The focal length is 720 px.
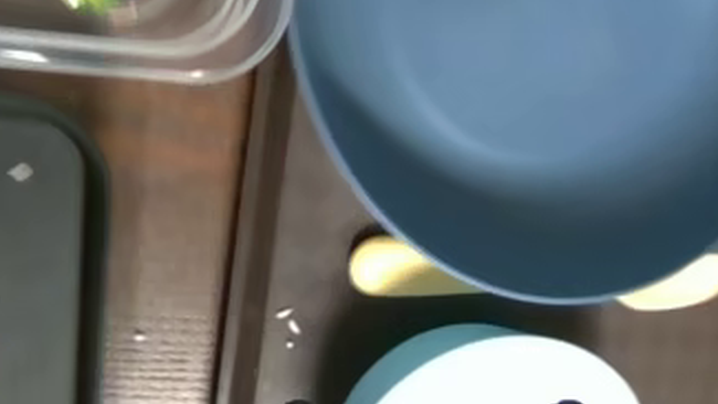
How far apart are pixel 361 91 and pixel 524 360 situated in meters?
0.113

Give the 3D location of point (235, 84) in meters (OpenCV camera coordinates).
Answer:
(-0.041, -0.039, 0.244)

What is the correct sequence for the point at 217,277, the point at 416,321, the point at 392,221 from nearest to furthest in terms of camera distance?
the point at 392,221, the point at 217,277, the point at 416,321

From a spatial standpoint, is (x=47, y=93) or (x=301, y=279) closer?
(x=47, y=93)

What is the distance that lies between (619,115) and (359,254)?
4.64 inches

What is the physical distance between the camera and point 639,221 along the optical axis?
0.259m

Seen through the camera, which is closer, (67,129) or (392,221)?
(392,221)

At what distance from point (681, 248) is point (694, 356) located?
94mm

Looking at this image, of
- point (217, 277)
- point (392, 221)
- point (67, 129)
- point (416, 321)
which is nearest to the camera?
point (392, 221)

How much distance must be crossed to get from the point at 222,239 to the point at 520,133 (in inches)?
4.56

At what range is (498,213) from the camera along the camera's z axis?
0.259 meters

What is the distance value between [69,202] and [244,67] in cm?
11.3

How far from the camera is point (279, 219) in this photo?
0.830 feet

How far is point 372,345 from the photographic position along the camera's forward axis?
271mm

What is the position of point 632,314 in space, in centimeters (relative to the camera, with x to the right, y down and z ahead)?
(11.8, 4.9, 30.0)

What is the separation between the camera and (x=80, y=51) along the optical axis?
14.0 centimetres

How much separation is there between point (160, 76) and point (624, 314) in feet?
0.748

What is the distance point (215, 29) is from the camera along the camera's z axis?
0.158 meters

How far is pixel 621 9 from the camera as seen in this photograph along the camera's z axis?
27.0cm

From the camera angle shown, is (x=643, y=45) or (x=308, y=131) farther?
(x=643, y=45)

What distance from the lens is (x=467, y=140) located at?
0.265m

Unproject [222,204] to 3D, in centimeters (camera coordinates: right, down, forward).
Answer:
(-4.6, 0.1, 24.9)

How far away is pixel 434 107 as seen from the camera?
0.850ft
